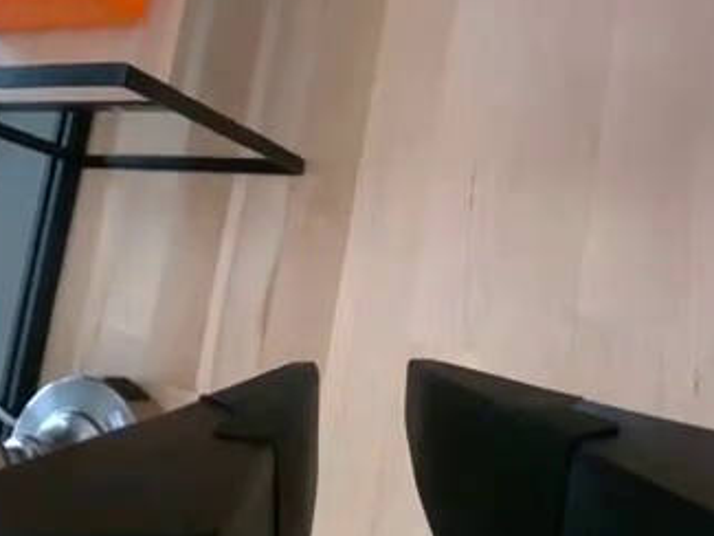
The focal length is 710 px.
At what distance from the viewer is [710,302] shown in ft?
1.197

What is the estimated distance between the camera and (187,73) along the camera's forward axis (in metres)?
0.516

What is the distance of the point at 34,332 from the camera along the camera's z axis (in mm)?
516

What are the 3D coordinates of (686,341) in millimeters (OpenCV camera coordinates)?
(162, 37, 366)

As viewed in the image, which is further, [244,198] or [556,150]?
[244,198]

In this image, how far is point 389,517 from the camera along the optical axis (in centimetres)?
40.5

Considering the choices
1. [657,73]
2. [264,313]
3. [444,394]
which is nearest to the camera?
[444,394]

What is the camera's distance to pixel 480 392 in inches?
3.42

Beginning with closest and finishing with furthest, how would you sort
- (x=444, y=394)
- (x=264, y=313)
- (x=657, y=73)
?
(x=444, y=394)
(x=657, y=73)
(x=264, y=313)

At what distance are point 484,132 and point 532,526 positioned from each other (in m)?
0.381

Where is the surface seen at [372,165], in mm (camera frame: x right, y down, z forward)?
(8, -63, 447)

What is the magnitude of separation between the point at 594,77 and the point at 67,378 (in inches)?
14.95

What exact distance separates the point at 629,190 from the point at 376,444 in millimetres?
197

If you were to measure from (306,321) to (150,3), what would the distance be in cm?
20.6

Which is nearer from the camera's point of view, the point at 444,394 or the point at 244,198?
the point at 444,394

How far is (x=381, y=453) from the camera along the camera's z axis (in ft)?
1.358

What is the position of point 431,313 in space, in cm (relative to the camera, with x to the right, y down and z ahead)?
(4.2, 2.6, 41.7)

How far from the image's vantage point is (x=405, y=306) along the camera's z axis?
42.4cm

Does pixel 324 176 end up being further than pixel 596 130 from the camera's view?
Yes

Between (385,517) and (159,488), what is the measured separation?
380 mm

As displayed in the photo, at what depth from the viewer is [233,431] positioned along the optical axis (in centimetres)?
6.9

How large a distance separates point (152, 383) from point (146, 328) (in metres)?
0.039

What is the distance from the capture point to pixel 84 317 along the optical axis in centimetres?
51.5
